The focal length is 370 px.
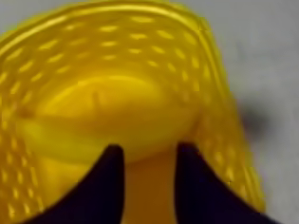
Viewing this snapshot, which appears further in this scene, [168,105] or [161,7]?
[168,105]

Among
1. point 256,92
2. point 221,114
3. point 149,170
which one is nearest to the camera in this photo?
point 221,114

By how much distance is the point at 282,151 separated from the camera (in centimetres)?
33.0

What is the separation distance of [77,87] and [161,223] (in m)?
0.145

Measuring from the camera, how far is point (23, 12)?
0.365 meters

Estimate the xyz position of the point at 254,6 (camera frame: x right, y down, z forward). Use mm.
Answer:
(109, -109, 365)

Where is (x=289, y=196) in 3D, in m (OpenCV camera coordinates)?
(0.128, 0.080, 0.319)

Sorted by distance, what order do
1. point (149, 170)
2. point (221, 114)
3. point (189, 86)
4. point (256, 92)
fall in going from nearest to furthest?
point (221, 114) < point (189, 86) < point (149, 170) < point (256, 92)

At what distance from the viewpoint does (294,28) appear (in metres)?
0.360

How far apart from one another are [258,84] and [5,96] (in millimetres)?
230

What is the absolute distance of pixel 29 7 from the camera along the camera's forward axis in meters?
0.366

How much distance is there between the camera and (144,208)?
31.1cm

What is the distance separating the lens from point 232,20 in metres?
0.362

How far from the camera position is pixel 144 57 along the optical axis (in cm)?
31.9

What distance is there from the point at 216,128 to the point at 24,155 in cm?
15.6

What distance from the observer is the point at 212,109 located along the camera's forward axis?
0.876 ft

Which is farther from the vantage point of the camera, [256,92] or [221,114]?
[256,92]

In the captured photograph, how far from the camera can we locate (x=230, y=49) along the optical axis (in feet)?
1.161

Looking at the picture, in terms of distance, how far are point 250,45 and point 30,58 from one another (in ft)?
0.689

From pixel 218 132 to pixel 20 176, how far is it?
0.517 feet

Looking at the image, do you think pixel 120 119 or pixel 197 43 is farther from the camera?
pixel 120 119

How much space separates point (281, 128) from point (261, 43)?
3.46 inches

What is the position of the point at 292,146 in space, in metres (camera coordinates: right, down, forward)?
(0.134, 0.034, 0.330)
